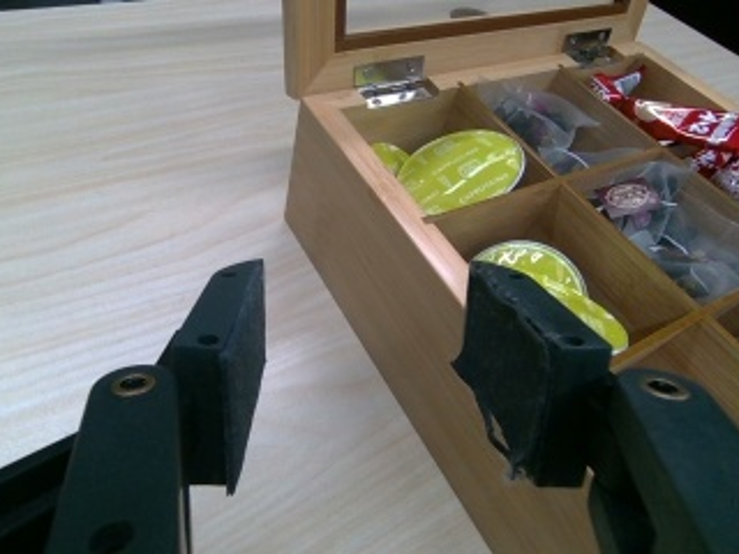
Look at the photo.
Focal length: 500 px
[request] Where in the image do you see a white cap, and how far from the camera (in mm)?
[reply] Not in view
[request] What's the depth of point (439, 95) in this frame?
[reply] Roughly 236 millimeters
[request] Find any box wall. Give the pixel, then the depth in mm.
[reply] (377, 257), 195 millimeters
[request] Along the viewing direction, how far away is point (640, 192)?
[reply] Roughly 222 millimeters
